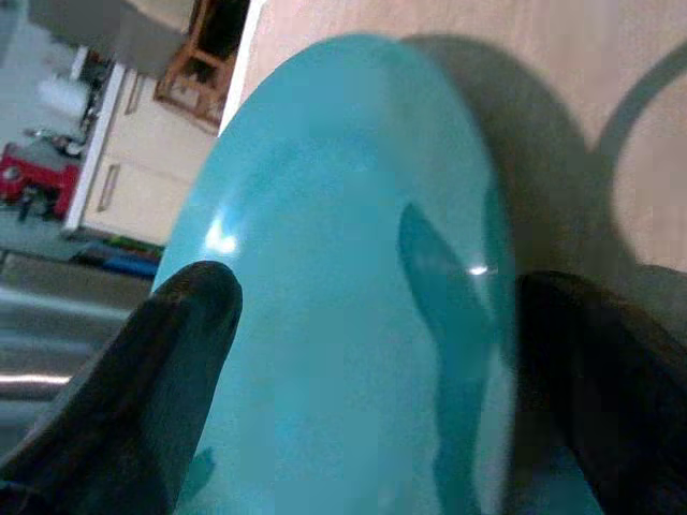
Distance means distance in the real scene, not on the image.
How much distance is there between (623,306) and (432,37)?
12.1 cm

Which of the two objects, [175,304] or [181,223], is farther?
[181,223]

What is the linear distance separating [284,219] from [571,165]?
11.9 cm

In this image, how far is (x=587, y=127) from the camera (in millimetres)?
98

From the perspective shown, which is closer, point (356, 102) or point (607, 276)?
point (607, 276)

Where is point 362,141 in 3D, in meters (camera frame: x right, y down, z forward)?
(0.007, -0.038, 0.150)

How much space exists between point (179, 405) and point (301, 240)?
110mm

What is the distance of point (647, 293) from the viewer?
8.4cm

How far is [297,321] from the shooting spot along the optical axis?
164mm

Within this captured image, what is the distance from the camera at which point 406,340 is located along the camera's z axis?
11.7cm

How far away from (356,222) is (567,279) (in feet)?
0.251

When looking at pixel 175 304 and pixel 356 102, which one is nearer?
pixel 175 304

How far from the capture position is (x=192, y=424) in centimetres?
7.9

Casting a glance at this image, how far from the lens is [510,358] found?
0.080 meters

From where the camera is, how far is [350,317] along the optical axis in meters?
0.139

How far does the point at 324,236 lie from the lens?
0.163 m

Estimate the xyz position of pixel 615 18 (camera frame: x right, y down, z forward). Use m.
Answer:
(0.063, -0.054, 0.100)

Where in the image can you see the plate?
[354, 279]
